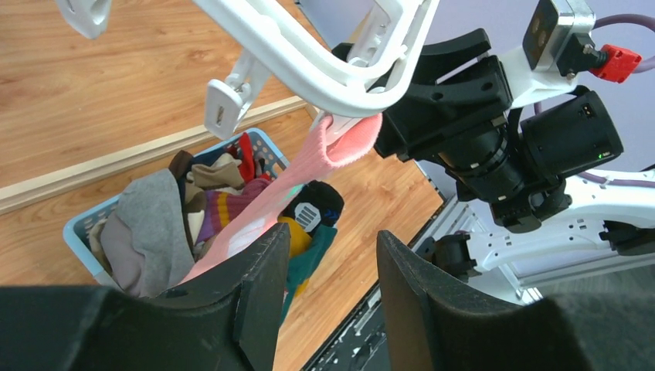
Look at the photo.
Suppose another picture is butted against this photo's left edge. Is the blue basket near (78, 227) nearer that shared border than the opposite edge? yes
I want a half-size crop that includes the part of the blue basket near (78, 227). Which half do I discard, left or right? right
